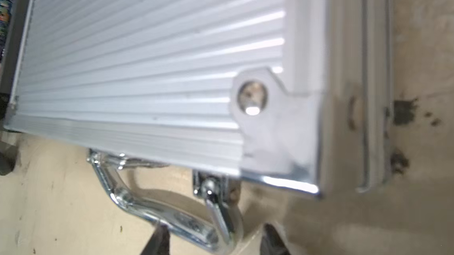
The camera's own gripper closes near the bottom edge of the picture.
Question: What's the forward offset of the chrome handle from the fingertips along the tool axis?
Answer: approximately 2 cm

